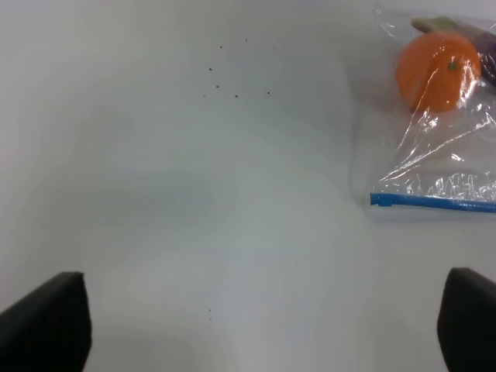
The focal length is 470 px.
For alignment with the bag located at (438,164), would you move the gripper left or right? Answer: right
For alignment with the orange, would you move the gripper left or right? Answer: right
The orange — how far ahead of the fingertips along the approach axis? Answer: around 37.7 cm
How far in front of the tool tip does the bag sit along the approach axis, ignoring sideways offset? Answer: around 34.6 cm
